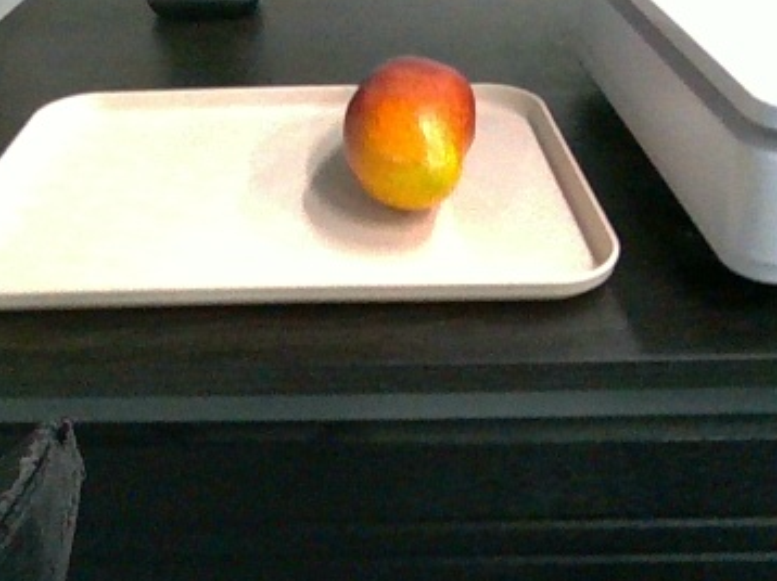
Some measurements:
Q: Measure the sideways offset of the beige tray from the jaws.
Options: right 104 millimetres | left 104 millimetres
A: left 104 millimetres
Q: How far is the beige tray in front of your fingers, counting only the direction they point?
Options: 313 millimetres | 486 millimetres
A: 313 millimetres
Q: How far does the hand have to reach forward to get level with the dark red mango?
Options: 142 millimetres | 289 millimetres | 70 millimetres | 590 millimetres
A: 289 millimetres
